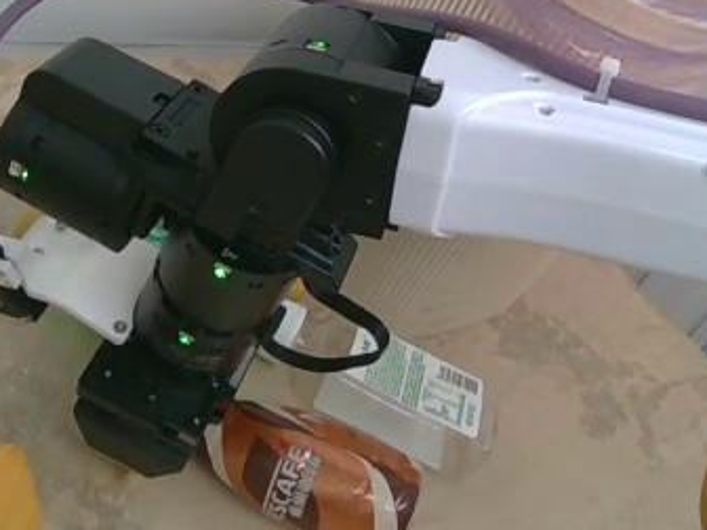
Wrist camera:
1. How distant is point (211,95) from point (455,99), in mm?
Straight line: 114 mm.
2. is point (665,62) nearer to camera compared to point (299,34)
(yes/no)
no
3. How far off is point (598,221) from whoever took this picture, in mm?
Estimated at 266 mm.
4. I'd like to know the distance between point (598,221) and point (665,62). I need it in mm.
Straight line: 203 mm.
5. Checking: how far is point (211,95) from my camera right now, in mm?
It's 324 mm away.
